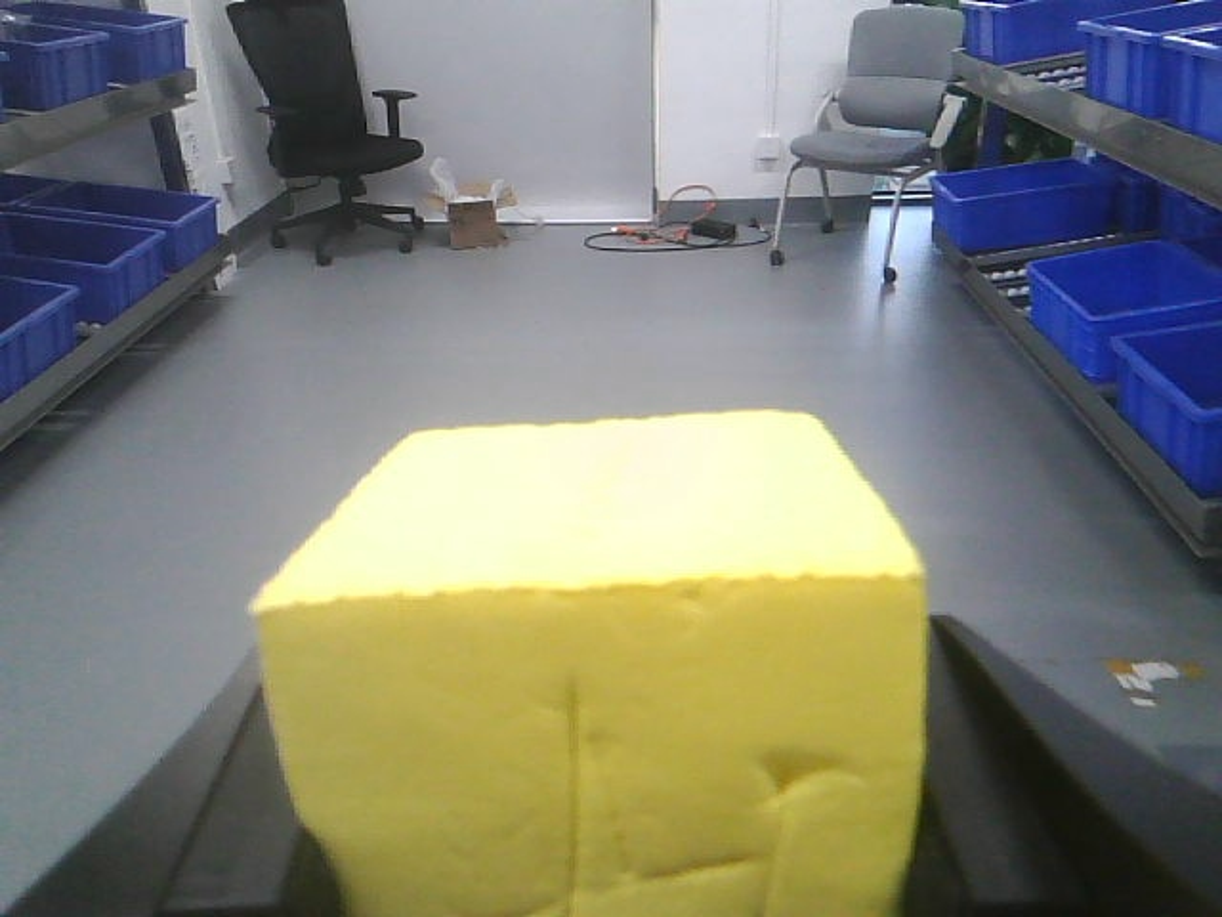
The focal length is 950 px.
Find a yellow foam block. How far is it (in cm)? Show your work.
Pixel: (594, 648)
Edge pixels: (260, 663), (927, 663)
Apparent span = 927 - 260 = 667 px
True span ≈ 5.5 cm
Depth = focal length · true span / apparent span = 950 · 5.5 / 667 = 7.8 cm
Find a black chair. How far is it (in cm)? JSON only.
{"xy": [325, 113], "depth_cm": 380.2}
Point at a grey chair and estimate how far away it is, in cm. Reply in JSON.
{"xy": [871, 113], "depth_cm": 356.6}
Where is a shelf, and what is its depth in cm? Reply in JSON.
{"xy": [115, 342], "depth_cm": 258.9}
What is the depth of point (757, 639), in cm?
7.6
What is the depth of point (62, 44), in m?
2.34
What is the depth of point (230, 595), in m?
1.80
